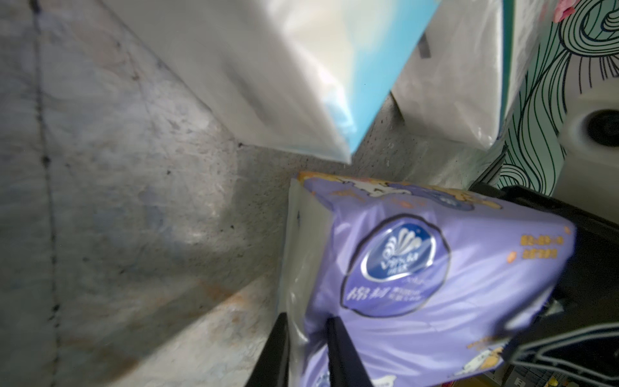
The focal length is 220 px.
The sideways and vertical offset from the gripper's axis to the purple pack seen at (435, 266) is 2.2 inches right and 0.8 inches up.
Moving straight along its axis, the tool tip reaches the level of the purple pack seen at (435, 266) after 0.3 inches.
